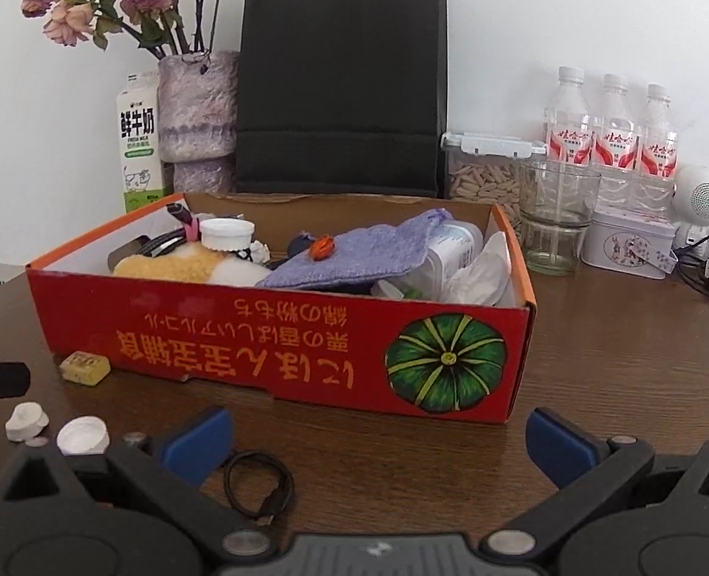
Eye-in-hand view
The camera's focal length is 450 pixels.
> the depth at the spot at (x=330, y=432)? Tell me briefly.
It's about 22.4 centimetres away.
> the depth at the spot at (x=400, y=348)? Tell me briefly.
It's about 21.6 centimetres away.
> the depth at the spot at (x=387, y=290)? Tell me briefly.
It's about 25.0 centimetres away.
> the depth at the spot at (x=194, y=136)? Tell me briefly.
It's about 54.2 centimetres away.
